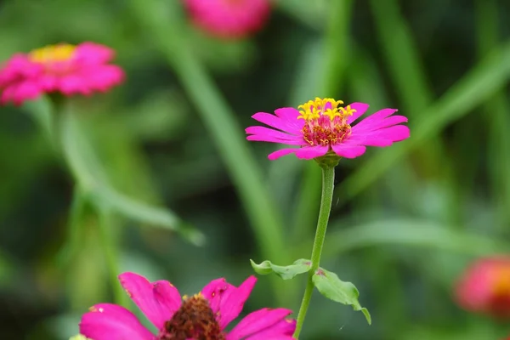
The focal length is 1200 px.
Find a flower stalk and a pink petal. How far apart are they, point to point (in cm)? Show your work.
Flower stalk: pixel (318, 241), depth ~ 44.7 cm
Pink petal: pixel (152, 297), depth ~ 44.0 cm
Difference across the image ~ 6.4 cm
Depth difference = 44.7 - 44.0 = 0.7 cm
Total distance = sqrt(difference across the image**2 + depth difference**2) = sqrt(6.4**2 + 0.7**2) = 6.4 cm
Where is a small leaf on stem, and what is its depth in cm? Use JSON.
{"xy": [282, 269], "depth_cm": 43.6}
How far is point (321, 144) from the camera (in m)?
0.47
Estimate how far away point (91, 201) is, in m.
0.62
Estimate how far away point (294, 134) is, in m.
0.49
